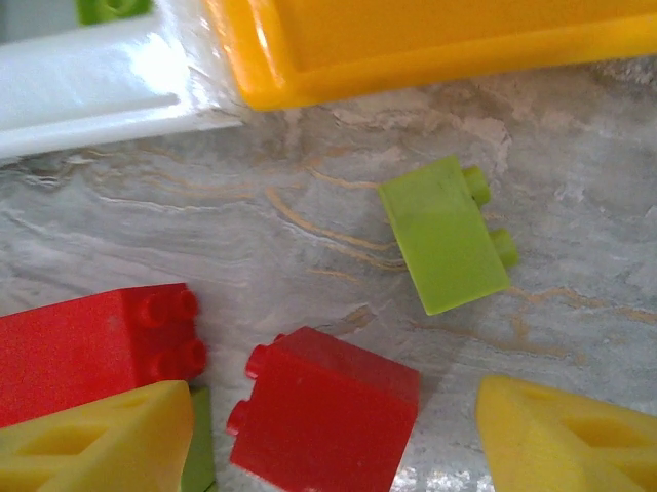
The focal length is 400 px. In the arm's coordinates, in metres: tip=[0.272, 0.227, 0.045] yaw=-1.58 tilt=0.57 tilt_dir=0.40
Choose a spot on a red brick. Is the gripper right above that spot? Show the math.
Red brick: pixel (323, 415)
Where the gripper would land: (334, 397)
Error right in the image ~ -0.003 m
Error up in the image ~ -0.004 m
Image right, in the arm's axes = (cos(yaw), sin(yaw)) = (cos(-1.58), sin(-1.58)) = (-0.009, -1.000)
Image up, in the arm's axes = (-sin(yaw), cos(yaw)) = (1.000, -0.009)
Move = error right * image right + error up * image up = -0.003 * (-0.009, -1.000) + (-0.004) * (1.000, -0.009) = (-0.004, 0.003) m
Target = tip + move = (0.272, 0.227) + (-0.004, 0.003) = (0.268, 0.230) m
Length of the move = sqrt((-0.004)**2 + 0.003**2) = 0.005 m
Lined up (within 0.02 m)? 0.005 < 0.02, so yes
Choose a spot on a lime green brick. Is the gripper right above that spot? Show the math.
Lime green brick: pixel (443, 246)
Where the gripper would land: (334, 397)
Error right in the image ~ 0.026 m
Error up in the image ~ 0.034 m
Image right, in the arm's axes = (cos(yaw), sin(yaw)) = (cos(-1.58), sin(-1.58)) = (-0.009, -1.000)
Image up, in the arm's axes = (-sin(yaw), cos(yaw)) = (1.000, -0.009)
Move = error right * image right + error up * image up = 0.026 * (-0.009, -1.000) + 0.034 * (1.000, -0.009) = (0.034, -0.026) m
Target = tip + move = (0.272, 0.227) + (0.034, -0.026) = (0.306, 0.201) m
Length of the move = sqrt(0.034**2 + (-0.026)**2) = 0.043 m
Lined up (within 0.02 m)? 0.043 >= 0.02, so no
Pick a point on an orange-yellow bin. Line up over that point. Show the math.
Orange-yellow bin: pixel (410, 51)
Where the gripper would land: (334, 397)
Error right in the image ~ 0.020 m
Error up in the image ~ 0.077 m
Image right, in the arm's axes = (cos(yaw), sin(yaw)) = (cos(-1.58), sin(-1.58)) = (-0.009, -1.000)
Image up, in the arm's axes = (-sin(yaw), cos(yaw)) = (1.000, -0.009)
Move = error right * image right + error up * image up = 0.020 * (-0.009, -1.000) + 0.077 * (1.000, -0.009) = (0.077, -0.021) m
Target = tip + move = (0.272, 0.227) + (0.077, -0.021) = (0.349, 0.206) m
Length of the move = sqrt(0.077**2 + (-0.021)**2) = 0.080 m
Lined up already (within 0.02 m)? 0.080 >= 0.02, so no
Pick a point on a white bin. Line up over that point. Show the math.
White bin: pixel (93, 87)
Where the gripper would land: (334, 397)
Error right in the image ~ -0.060 m
Error up in the image ~ 0.078 m
Image right, in the arm's axes = (cos(yaw), sin(yaw)) = (cos(-1.58), sin(-1.58)) = (-0.009, -1.000)
Image up, in the arm's axes = (-sin(yaw), cos(yaw)) = (1.000, -0.009)
Move = error right * image right + error up * image up = -0.060 * (-0.009, -1.000) + 0.078 * (1.000, -0.009) = (0.079, 0.059) m
Target = tip + move = (0.272, 0.227) + (0.079, 0.059) = (0.351, 0.286) m
Length of the move = sqrt(0.079**2 + 0.059**2) = 0.099 m
Lined up already (within 0.02 m)? 0.099 >= 0.02, so no
